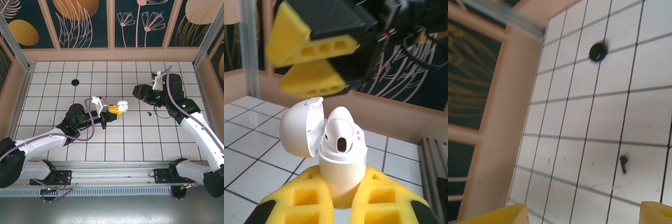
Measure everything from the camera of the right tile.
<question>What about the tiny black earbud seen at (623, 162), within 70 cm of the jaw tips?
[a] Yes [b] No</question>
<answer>[a]</answer>
